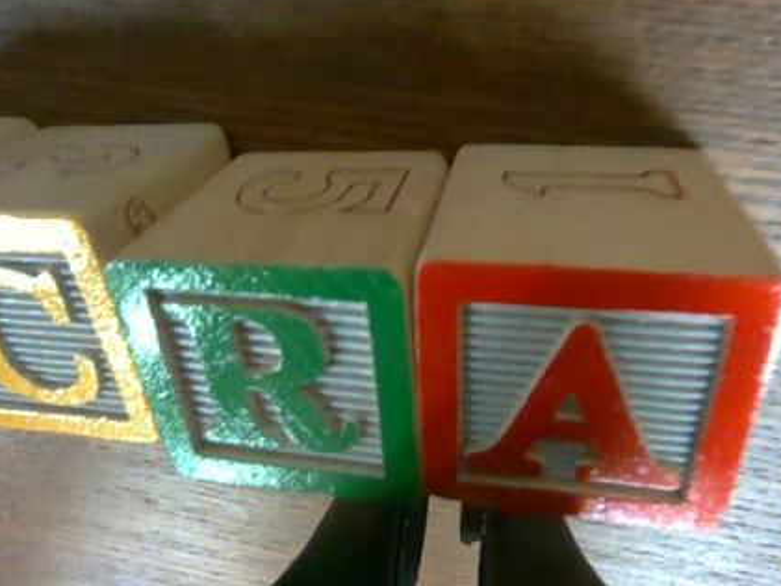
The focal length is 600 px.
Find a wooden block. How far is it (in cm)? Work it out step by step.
Pixel: (260, 295)
Opposite edges: (118, 300), (408, 326)
Size in pixels = √((408 - 118)² + (326 - 300)²) = 291 px
True size ≈ 2.8 cm
Depth = focal length × true size / size in pixels = 600 × 2.8 / 291 = 5.8 cm
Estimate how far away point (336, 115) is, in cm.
7.9
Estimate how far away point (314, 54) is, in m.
0.08
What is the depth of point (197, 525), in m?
0.13
